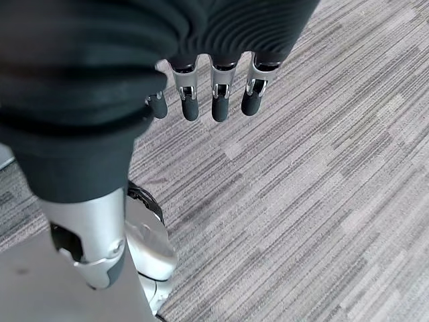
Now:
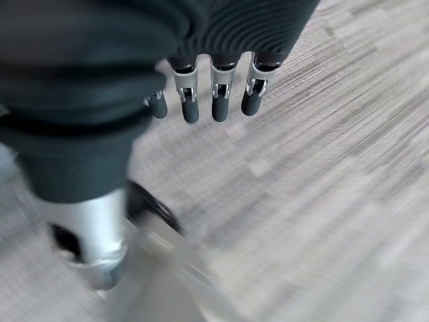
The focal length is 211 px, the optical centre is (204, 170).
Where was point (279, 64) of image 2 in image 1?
on the gripper
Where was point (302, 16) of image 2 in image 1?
on the gripper
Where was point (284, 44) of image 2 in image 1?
on the gripper
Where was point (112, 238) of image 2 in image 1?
on the gripper
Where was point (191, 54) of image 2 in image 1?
on the gripper
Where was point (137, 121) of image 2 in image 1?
on the gripper
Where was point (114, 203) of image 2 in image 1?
on the gripper
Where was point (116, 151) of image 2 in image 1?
on the gripper
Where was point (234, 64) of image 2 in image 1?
on the gripper
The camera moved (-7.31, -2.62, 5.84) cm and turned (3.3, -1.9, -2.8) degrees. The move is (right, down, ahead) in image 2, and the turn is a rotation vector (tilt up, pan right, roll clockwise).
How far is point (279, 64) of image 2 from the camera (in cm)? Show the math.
Match in image 1: it moves with the camera, so can't triangulate
Depth ~ 9.4 cm
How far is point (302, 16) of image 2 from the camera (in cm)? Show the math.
Match in image 1: it moves with the camera, so can't triangulate
Depth ~ 6.2 cm
